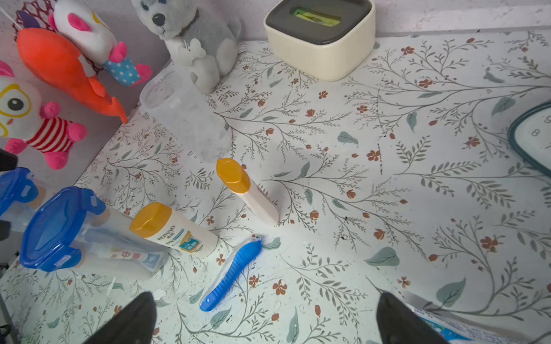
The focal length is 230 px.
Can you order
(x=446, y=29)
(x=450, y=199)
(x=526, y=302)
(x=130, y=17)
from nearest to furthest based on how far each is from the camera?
(x=526, y=302) → (x=450, y=199) → (x=446, y=29) → (x=130, y=17)

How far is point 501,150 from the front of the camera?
26.9 centimetres

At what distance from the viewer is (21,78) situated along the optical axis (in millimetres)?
452

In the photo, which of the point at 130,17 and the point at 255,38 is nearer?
the point at 255,38

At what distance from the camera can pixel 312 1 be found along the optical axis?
42.2 cm

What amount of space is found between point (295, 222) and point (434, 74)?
28.9cm

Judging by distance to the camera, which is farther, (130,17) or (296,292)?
(130,17)

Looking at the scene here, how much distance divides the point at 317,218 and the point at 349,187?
0.187 ft

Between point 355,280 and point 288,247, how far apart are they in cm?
8.5

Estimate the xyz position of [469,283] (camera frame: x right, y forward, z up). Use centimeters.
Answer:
(18.4, 22.1, -9.9)

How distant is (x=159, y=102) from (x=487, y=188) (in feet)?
1.33

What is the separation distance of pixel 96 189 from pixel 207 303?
15.76 inches

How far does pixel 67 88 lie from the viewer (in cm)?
49.3

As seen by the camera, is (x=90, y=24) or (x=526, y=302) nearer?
(x=526, y=302)

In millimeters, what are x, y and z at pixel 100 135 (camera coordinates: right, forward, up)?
(-458, 575, 89)

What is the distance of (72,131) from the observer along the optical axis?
1.658ft

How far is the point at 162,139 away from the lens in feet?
1.63

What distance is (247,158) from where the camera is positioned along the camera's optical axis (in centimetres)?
38.8

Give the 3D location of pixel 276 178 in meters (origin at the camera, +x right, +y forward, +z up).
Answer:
(0.001, 0.350, -0.009)

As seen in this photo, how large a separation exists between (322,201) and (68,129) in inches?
23.18

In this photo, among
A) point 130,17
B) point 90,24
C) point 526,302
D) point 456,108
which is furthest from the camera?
point 130,17

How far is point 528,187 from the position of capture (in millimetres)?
244

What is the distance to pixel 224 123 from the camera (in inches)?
17.82
